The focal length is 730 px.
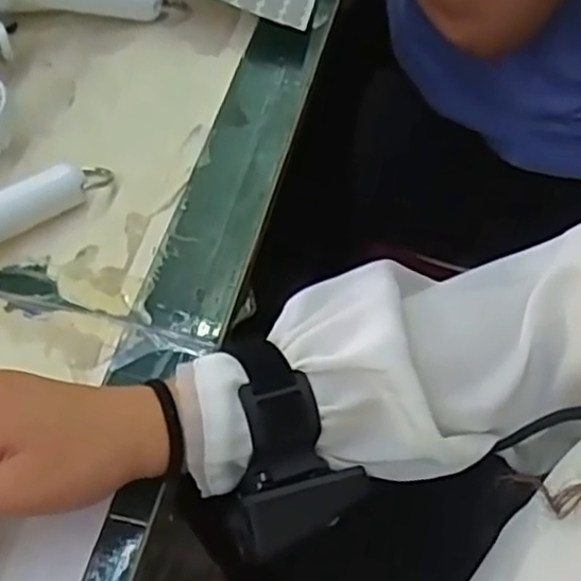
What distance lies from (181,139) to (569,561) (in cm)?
34.9

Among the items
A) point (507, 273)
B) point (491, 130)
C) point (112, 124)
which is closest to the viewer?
point (507, 273)

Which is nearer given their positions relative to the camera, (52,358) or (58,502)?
(58,502)

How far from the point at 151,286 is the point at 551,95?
1.120 ft

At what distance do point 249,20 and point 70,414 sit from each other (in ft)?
1.059

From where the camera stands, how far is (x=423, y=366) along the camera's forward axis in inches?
14.50

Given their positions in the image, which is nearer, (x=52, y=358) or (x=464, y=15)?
(x=52, y=358)

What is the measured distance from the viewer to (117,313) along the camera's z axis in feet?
1.344

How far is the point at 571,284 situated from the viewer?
1.097ft

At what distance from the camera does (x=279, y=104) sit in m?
0.503

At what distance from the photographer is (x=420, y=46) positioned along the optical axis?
610 mm

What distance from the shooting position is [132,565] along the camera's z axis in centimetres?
33.8

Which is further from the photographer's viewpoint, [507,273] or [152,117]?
[152,117]

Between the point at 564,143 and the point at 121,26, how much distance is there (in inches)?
13.79

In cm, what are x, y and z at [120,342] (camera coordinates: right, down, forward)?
(-9.4, 3.0, 40.2)

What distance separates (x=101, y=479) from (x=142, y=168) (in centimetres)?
22.1

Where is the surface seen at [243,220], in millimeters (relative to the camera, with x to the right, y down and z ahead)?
(-28, -41, 448)

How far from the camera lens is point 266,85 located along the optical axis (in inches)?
20.21

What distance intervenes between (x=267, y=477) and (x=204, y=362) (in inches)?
2.49

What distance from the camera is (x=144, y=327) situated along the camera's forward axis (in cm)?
40.5

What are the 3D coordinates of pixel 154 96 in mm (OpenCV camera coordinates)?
(-90, -127, 498)

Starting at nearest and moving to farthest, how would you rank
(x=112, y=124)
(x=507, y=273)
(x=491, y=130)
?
(x=507, y=273) → (x=112, y=124) → (x=491, y=130)

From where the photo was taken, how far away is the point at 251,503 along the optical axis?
33.0 centimetres
